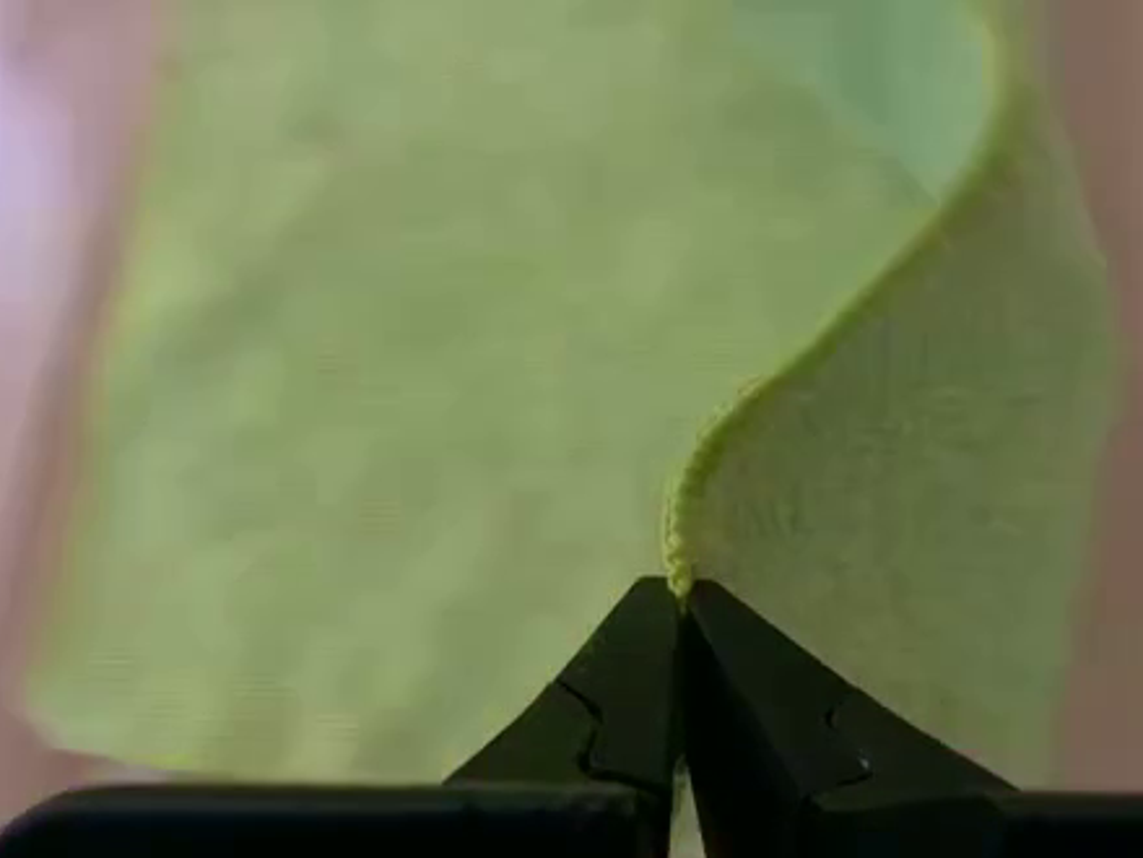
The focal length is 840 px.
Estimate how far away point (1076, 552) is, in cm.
16.3
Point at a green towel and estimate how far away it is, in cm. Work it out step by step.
Pixel: (523, 217)
Edges: (94, 389), (1107, 389)
Apparent size = 1107 − 94 = 1013 px
Physical size ≈ 21.5 cm
Distance = focal length × physical size ÷ apparent size = 840 × 21.5 ÷ 1013 = 17.8 cm
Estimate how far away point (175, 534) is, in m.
0.178
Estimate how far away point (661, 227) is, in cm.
18.2
